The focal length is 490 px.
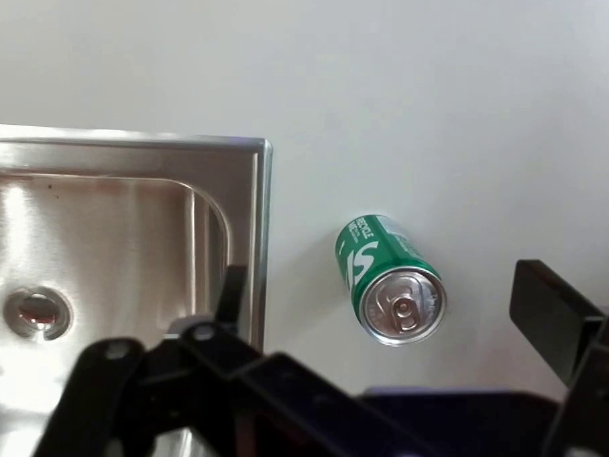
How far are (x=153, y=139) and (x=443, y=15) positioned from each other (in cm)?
23.0

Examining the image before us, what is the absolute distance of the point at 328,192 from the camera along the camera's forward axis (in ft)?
1.288

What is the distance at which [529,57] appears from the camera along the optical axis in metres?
0.371

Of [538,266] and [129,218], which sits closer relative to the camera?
[538,266]

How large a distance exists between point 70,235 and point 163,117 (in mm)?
136

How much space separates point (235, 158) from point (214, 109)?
39 millimetres

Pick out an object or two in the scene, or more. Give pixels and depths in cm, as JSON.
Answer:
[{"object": "green can", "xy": [388, 275], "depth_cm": 31.0}]

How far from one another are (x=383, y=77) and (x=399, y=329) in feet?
0.603

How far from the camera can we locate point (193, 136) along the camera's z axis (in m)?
0.370

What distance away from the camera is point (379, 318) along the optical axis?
12.41 inches

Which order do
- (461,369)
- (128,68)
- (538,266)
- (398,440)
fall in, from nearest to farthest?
(398,440) → (538,266) → (128,68) → (461,369)

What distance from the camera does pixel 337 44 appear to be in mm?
358

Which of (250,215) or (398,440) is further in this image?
(250,215)

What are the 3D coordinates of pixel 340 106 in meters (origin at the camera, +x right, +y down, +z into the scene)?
(0.027, -0.092, 0.372)

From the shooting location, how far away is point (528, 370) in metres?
0.461

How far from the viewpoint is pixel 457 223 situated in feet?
1.338

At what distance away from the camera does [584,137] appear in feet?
1.289

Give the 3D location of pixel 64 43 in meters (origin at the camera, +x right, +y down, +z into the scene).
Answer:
(-0.170, -0.131, 0.344)
